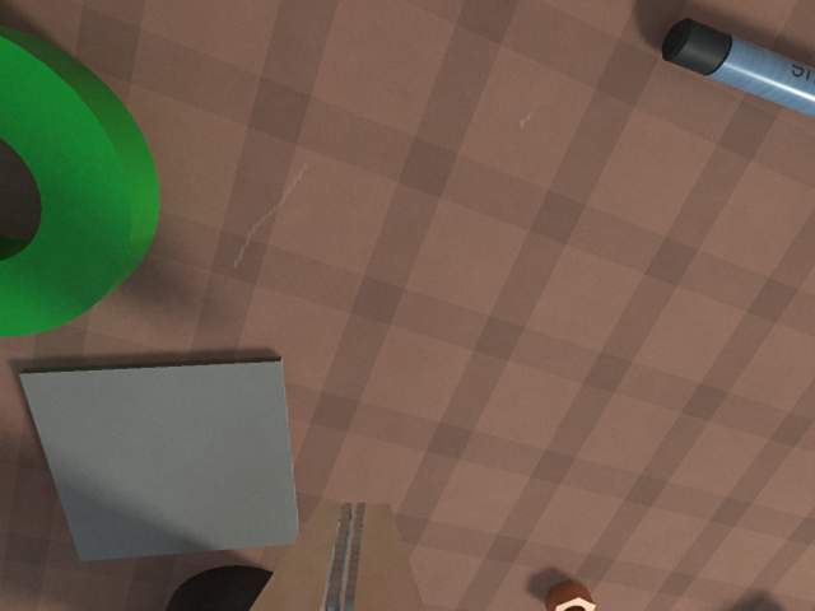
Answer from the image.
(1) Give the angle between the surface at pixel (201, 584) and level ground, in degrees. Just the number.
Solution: 84
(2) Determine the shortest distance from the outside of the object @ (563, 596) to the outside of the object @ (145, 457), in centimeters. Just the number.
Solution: 10.4
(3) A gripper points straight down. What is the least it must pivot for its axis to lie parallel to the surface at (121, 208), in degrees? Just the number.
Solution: 90
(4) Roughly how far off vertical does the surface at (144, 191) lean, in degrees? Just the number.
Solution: 0
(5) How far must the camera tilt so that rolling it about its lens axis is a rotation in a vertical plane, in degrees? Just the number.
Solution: 67
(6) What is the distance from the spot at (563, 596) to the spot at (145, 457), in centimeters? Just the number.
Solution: 16.4
